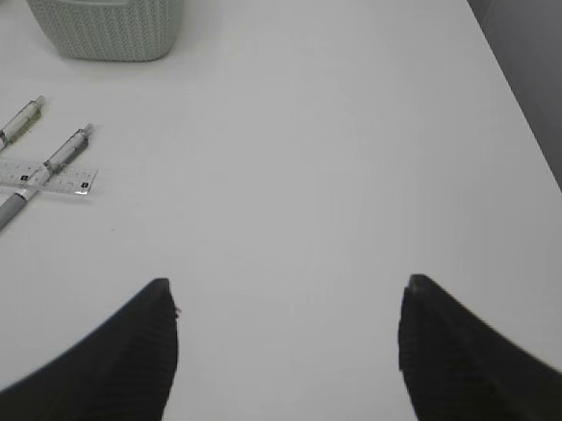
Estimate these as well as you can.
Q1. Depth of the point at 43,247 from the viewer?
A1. 37.6 centimetres

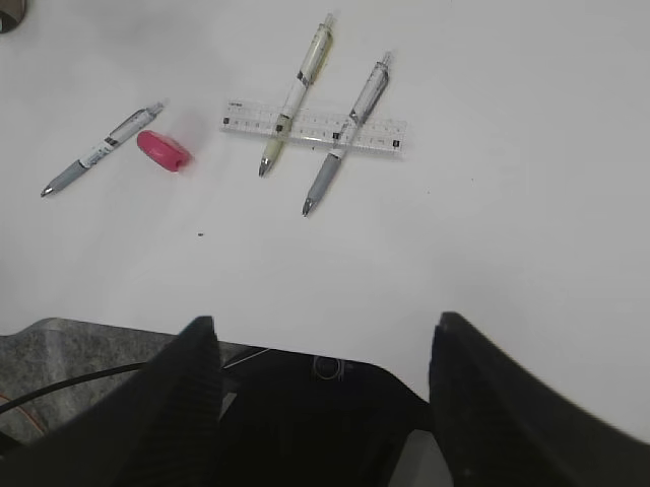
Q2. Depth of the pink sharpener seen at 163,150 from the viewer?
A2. 42.3 centimetres

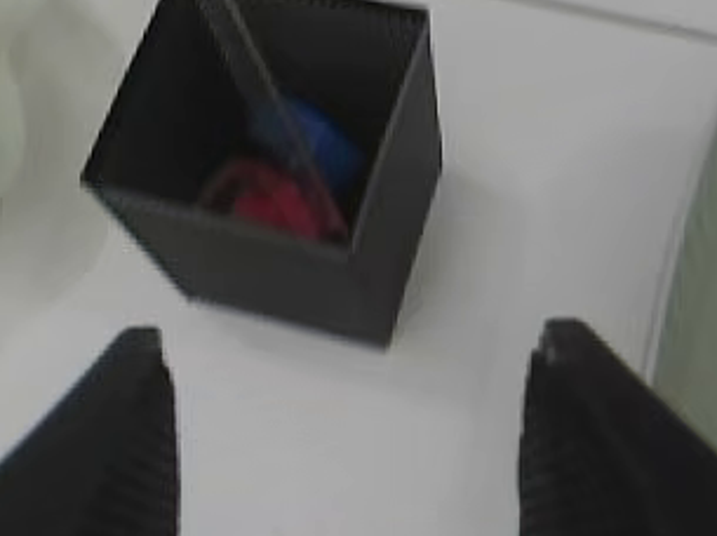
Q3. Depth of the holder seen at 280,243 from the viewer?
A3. 28.5 centimetres

